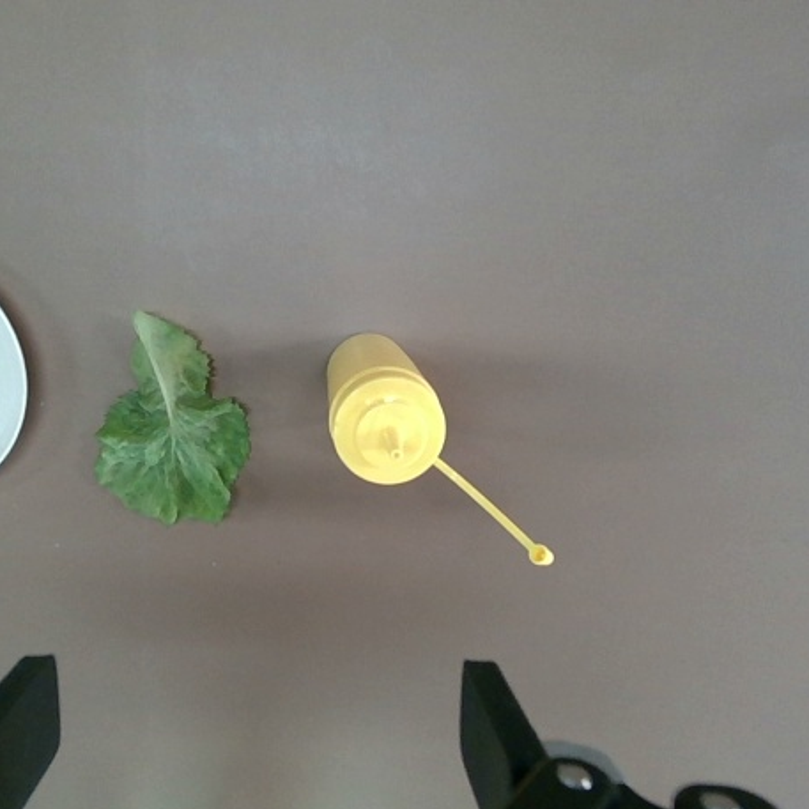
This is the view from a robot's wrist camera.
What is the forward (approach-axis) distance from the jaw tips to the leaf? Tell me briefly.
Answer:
14.4 in from the fingertips.
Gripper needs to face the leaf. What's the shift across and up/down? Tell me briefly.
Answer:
I'd say 3.7 in left and 0.3 in up.
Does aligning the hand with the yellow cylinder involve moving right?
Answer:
yes
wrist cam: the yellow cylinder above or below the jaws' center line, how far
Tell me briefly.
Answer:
1.8 in up relative to the gripper axis.
